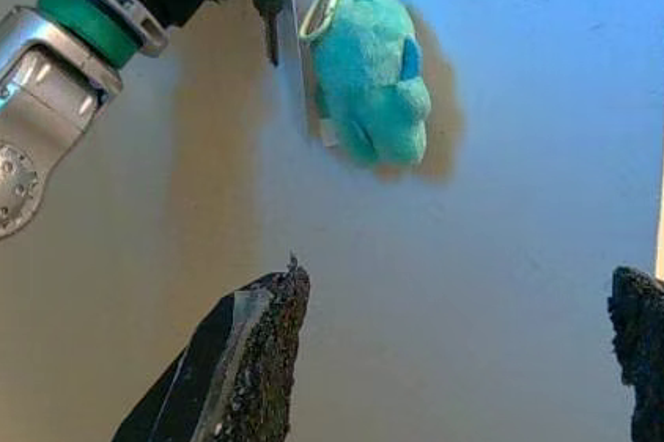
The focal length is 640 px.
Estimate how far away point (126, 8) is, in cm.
29.6
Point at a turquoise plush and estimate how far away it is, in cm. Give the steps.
Position in the image: (368, 57)
Opposite edges: (318, 86), (421, 71)
Span in pixels = √((421 − 318)² + (86 − 71)²) = 104 px
True span ≈ 5.6 cm
Distance = focal length × true span ÷ span in pixels = 640 × 5.6 ÷ 104 = 34.5 cm
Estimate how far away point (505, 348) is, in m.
0.38
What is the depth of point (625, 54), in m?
0.29
